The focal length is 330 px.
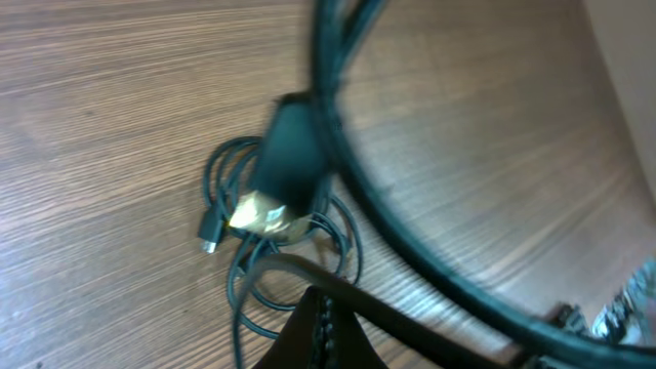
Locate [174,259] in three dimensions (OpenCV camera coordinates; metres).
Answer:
(-0.128, 0.062, 0.275)

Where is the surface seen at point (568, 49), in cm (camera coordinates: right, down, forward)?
(44.9, -25.5, 61.6)

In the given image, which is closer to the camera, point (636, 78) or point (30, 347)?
point (30, 347)

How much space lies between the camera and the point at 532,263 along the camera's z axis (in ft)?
1.572

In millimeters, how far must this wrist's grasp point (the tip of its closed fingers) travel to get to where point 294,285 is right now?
233

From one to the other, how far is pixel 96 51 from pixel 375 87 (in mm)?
277

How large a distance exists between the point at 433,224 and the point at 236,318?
24.8 cm

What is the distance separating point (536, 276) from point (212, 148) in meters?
0.474

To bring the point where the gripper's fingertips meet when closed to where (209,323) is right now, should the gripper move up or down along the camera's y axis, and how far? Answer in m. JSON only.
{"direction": "down", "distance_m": 0.083}

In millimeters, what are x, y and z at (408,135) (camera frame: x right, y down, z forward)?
(98, -61, 409)

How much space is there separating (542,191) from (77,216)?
588 mm

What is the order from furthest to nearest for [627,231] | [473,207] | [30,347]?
1. [627,231]
2. [473,207]
3. [30,347]

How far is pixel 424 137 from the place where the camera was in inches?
16.53

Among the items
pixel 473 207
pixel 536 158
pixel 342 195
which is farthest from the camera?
pixel 536 158

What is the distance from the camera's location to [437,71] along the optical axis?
0.448 metres

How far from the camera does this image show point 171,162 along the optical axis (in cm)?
28.5

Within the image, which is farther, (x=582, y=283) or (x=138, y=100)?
(x=582, y=283)

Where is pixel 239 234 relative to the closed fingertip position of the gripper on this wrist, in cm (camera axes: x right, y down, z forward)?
(-7.8, 0.9, 19.7)

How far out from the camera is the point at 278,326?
12.01 inches

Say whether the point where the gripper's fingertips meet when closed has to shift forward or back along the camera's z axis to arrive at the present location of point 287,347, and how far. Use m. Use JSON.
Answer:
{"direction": "back", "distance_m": 0.034}

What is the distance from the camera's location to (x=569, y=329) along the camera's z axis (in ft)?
1.564

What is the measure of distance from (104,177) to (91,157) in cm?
1.8

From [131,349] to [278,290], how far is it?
122 millimetres

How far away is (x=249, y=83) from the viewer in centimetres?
32.7

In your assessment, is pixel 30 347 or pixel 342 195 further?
pixel 342 195

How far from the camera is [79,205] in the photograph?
251 millimetres

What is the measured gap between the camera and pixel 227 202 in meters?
0.287
